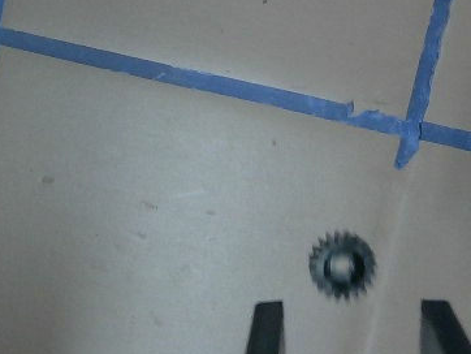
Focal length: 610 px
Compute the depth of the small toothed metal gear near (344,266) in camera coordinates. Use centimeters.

32.6

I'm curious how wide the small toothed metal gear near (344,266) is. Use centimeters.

3.5

